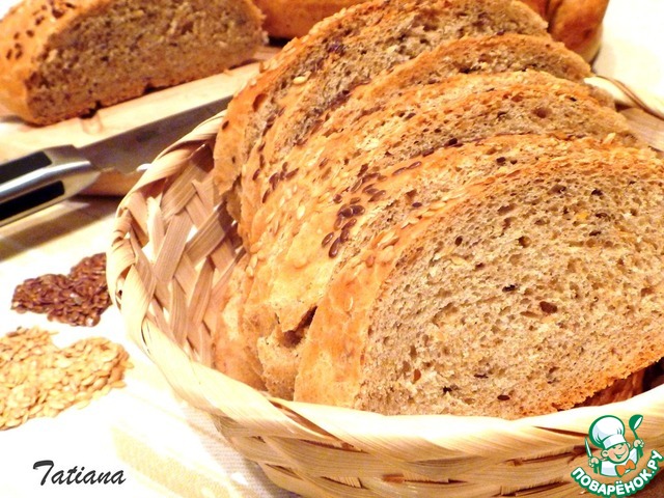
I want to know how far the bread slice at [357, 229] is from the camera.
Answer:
approx. 24.1 cm
